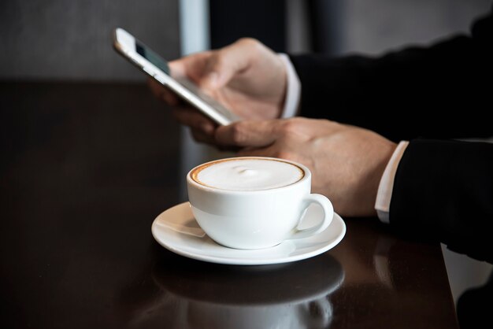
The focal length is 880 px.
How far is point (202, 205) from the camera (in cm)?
62.5
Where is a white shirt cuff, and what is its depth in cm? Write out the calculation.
Location: (388, 183)
Edge pixels: (379, 219), (402, 141)
Apparent size = √((402 - 379)² + (219 - 141)²) = 81 px
Actual size ≈ 6.6 cm
Distance = focal length × actual size / apparent size = 880 × 6.6 / 81 = 71.7 cm
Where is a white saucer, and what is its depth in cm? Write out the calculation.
Location: (206, 249)
Edge pixels: (153, 235), (337, 243)
Apparent size = √((337 - 153)² + (243 - 235)²) = 184 px
Actual size ≈ 13.5 cm
Distance = focal length × actual size / apparent size = 880 × 13.5 / 184 = 64.6 cm
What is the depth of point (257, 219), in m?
0.610
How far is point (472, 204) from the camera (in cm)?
69.2
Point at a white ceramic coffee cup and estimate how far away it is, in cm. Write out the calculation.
Location: (256, 210)
Edge pixels: (191, 208), (333, 212)
Apparent size = √((333 - 191)² + (212 - 208)²) = 142 px
Actual size ≈ 10.0 cm
Distance = focal length × actual size / apparent size = 880 × 10.0 / 142 = 62.0 cm
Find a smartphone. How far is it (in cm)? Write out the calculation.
Location: (167, 79)
Edge pixels: (113, 34), (231, 122)
Apparent size = √((231 - 113)² + (122 - 34)²) = 147 px
Actual size ≈ 14.9 cm
Distance = focal length × actual size / apparent size = 880 × 14.9 / 147 = 89.2 cm
